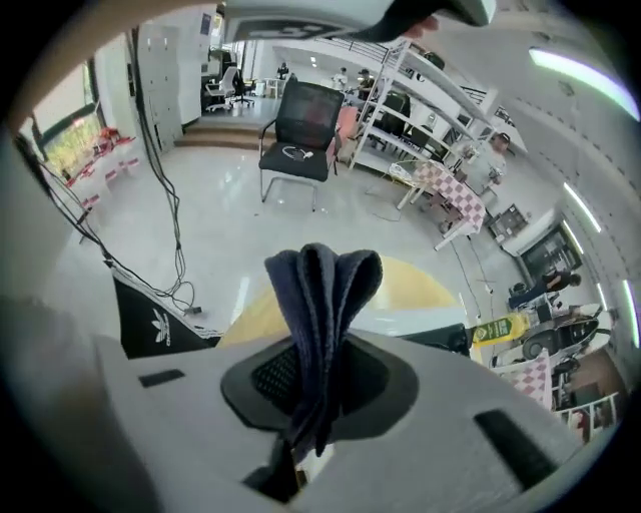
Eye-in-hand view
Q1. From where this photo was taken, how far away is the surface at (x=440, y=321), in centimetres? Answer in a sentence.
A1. The surface at (x=440, y=321) has a depth from the camera of 16.8 cm.

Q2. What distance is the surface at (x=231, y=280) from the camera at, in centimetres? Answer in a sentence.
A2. The surface at (x=231, y=280) appears at a camera distance of 87.3 cm.

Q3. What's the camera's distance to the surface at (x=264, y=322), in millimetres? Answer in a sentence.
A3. Relative to the camera, the surface at (x=264, y=322) sits at a depth of 188 mm.

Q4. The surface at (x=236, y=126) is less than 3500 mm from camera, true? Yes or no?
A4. yes

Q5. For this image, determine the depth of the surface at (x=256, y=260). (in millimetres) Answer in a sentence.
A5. The surface at (x=256, y=260) is at a depth of 995 mm.

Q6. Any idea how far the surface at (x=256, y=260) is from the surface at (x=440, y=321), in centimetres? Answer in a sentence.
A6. Measured point to point, the surface at (x=256, y=260) and the surface at (x=440, y=321) are 103.2 cm apart.

